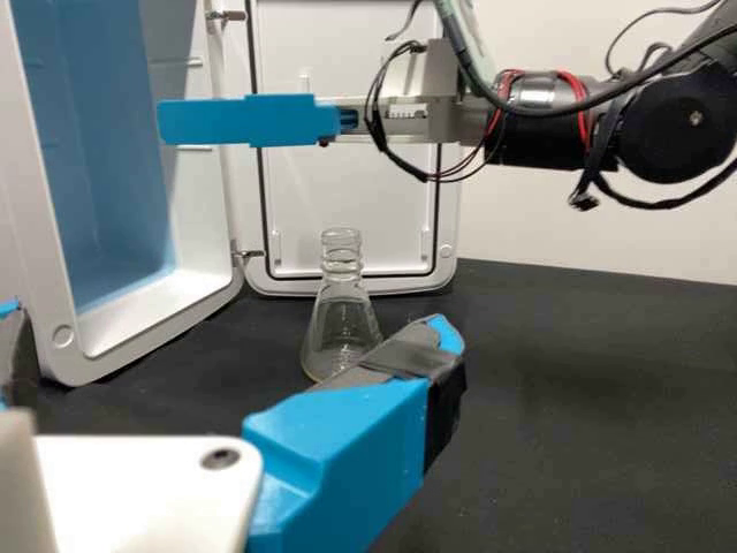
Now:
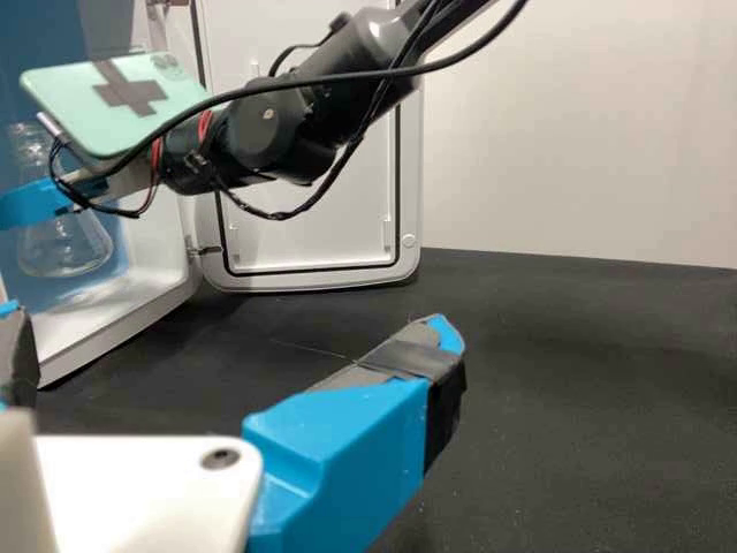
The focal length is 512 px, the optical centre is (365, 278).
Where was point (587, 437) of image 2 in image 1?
[625, 454]
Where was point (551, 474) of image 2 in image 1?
[587, 488]
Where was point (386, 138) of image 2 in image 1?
[427, 150]
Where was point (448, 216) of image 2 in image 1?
[484, 227]
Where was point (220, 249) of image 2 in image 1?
[263, 253]
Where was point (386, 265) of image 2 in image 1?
[422, 274]
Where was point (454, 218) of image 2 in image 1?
[490, 229]
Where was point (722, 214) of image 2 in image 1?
out of view
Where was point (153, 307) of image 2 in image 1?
[198, 307]
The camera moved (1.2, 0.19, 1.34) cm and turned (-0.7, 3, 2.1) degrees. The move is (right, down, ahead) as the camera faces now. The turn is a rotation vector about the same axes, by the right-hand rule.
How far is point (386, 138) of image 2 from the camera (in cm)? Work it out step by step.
Match in image 1: (427, 150)
Lens distortion: small
Without the rotation = (427, 150) rotated by (0.7, -3, -2.1) degrees = (395, 142)
Parallax in x = 395 − 386 = 9 px, too small to triangulate
Depth by eye ≈ 60.6 cm
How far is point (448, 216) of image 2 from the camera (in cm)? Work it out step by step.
Match in image 1: (484, 227)
Lens distortion: small
Without the rotation = (484, 227) rotated by (0.7, -3, -2.1) degrees = (454, 217)
Parallax in x = 454 − 448 = 6 px, too small to triangulate
Depth by eye ≈ 80.0 cm
